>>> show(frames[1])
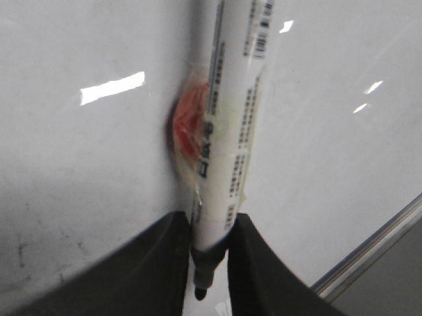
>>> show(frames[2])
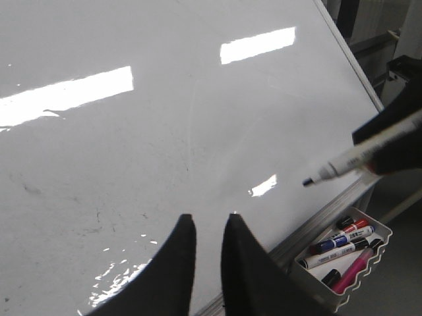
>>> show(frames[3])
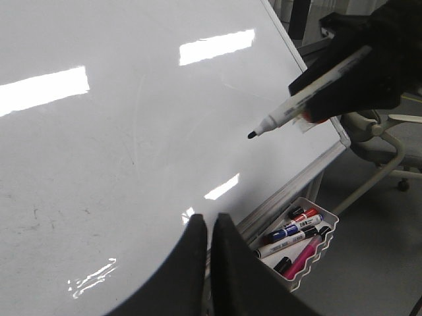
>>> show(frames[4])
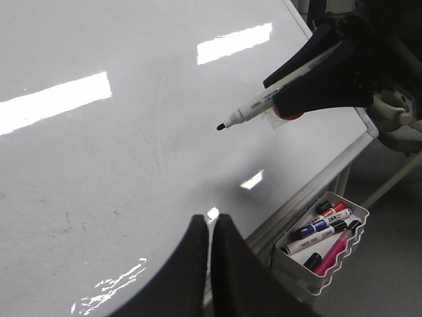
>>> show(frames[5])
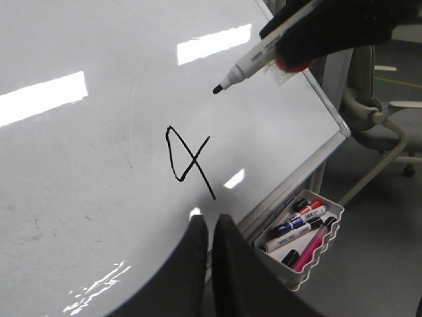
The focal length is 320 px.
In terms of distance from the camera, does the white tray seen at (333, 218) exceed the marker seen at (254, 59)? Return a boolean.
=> true
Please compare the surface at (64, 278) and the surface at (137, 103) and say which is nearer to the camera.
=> surface at (64, 278)
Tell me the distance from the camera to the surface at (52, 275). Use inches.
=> 9
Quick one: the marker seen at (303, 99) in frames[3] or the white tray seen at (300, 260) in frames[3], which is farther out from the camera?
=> white tray
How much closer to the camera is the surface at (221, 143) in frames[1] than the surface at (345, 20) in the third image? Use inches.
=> 8
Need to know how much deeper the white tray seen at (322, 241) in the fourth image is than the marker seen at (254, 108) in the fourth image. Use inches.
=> 12
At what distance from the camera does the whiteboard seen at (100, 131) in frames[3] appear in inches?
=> 11
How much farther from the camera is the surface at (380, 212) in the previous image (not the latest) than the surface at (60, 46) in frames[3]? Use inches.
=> 56
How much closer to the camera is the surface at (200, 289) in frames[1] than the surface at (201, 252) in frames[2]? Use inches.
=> 7
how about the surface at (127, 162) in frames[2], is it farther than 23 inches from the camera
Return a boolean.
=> false
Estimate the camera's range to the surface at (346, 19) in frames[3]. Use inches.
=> 11
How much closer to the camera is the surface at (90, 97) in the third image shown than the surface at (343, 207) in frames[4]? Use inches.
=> 13
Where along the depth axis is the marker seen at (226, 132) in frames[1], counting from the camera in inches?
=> 4
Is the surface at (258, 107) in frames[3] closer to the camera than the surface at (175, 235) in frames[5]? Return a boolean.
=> false
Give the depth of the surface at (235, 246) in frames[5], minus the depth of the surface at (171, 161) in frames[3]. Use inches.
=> -9
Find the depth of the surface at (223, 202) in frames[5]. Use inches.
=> 14
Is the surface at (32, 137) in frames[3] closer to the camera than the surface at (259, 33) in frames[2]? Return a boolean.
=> true
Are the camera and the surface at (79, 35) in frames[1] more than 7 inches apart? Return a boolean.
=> false
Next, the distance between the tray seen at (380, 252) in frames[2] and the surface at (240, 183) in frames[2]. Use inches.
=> 15
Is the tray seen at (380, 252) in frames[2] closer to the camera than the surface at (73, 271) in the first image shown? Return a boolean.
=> false
